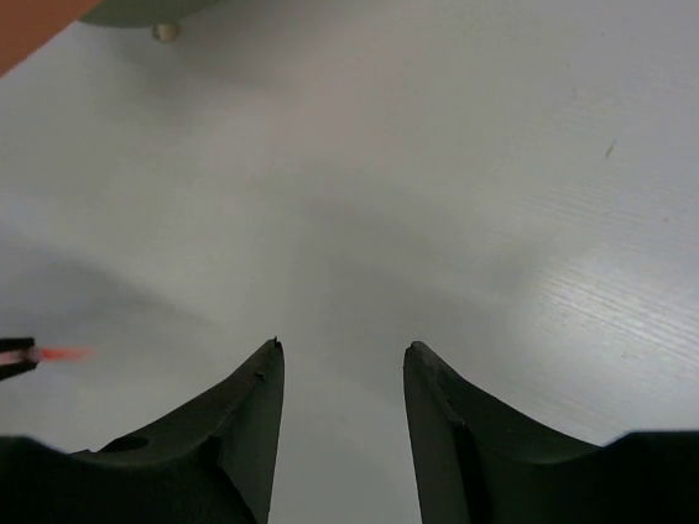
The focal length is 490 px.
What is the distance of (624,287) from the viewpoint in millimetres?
316

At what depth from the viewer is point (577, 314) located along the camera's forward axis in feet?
1.064

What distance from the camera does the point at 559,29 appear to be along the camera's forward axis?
1.094 feet

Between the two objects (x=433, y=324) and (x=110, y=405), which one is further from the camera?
(x=110, y=405)

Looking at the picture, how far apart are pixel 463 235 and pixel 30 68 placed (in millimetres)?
453

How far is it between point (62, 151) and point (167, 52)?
144mm

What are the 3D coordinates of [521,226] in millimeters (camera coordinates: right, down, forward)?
(119, -24, 337)

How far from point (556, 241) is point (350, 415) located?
0.198 metres

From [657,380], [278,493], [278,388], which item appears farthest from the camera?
[278,493]

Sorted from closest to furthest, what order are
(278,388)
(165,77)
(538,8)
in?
(278,388) < (538,8) < (165,77)

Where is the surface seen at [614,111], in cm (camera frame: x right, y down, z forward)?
(17.5, -9.9, 32.1)

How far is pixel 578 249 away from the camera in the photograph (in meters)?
0.326

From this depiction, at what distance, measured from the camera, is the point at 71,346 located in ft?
1.518

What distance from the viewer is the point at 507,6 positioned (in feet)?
1.131

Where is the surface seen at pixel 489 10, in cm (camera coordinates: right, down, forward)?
(9.9, -17.9, 34.9)

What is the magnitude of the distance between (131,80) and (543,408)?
44.0cm

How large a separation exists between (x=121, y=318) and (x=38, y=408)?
14.0cm

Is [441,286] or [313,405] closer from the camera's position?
[441,286]

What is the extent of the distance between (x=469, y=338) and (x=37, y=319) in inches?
16.33

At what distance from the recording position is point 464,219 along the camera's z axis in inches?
13.77

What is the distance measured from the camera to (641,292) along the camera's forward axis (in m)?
0.313

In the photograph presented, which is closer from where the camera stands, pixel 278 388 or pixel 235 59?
pixel 278 388

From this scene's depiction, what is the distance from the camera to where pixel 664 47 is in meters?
0.313
